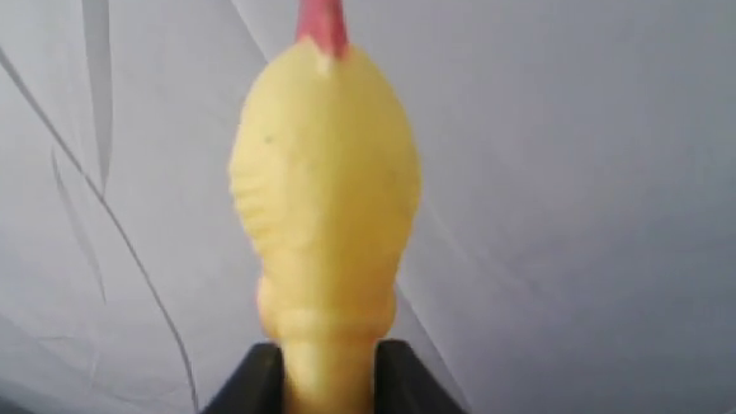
Gripper-to-rubber chicken located at <325, 166> alignment offset, please. Use a full sentence. Answer: Lining up the fingers on the rubber chicken located at <325, 166> means moving them 0.0 inches left and 1.8 inches up.
distance camera the rubber chicken located at <325, 166>
Use a full sentence. Answer: The distance from the camera to the rubber chicken located at <325, 166> is 3.9 inches.
